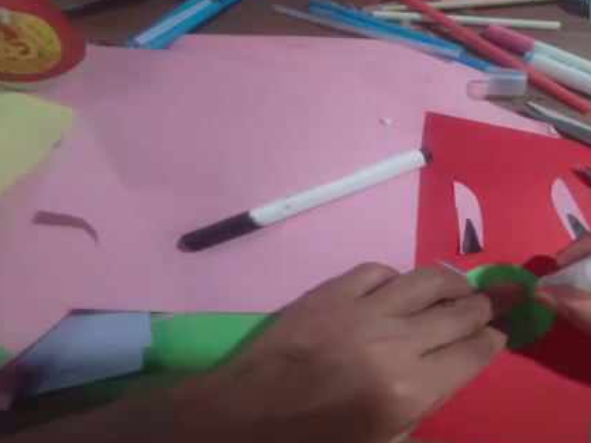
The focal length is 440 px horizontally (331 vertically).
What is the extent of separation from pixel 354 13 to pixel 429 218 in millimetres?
186

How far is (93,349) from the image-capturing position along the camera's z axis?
226 mm

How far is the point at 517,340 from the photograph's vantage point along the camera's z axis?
0.187m

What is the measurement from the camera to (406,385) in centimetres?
13.7

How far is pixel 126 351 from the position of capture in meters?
0.222

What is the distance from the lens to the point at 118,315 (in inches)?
9.11

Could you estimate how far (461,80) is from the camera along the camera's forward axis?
249 millimetres

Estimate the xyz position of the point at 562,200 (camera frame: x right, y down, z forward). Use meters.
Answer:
(0.138, -0.015, 0.204)

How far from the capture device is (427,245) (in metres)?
0.214

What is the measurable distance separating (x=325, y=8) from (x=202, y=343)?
0.865ft

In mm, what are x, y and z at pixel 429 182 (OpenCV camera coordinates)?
(70, -28, 226)

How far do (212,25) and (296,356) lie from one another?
0.266 meters

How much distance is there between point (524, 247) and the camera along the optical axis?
201mm

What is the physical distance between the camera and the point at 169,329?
0.228m

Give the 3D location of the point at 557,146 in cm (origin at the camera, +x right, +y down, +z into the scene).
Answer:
(14.4, -5.7, 21.7)

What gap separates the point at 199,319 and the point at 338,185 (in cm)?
10.3
